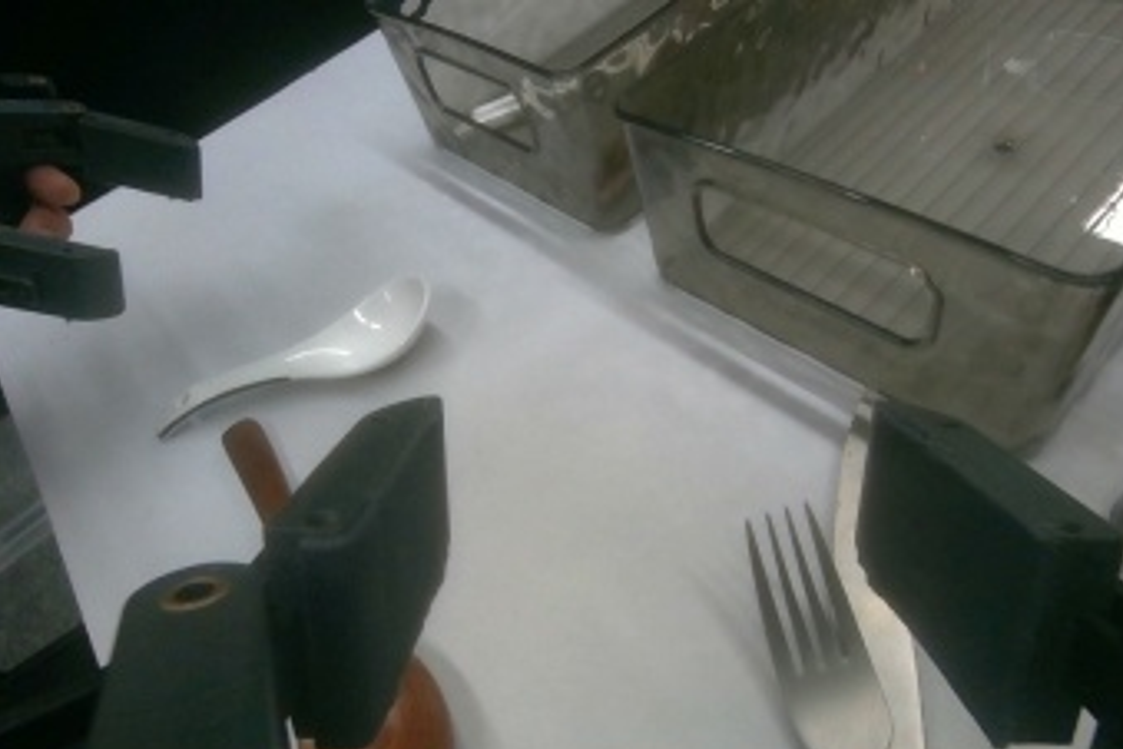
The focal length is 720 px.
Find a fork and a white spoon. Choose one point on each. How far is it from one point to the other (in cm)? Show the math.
Fork: at (836, 704), depth ≈ 17.8 cm
White spoon: at (372, 333), depth ≈ 29.6 cm
Difference across the image ≈ 18.2 cm
Depth difference = 29.6 - 17.8 = 11.8 cm
Straight-line distance = √(difference across the image² + depth difference²) = √(18.2² + 11.8²) = 21.7 cm
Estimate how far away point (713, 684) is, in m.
0.195
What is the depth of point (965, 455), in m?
0.082
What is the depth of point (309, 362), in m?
0.296
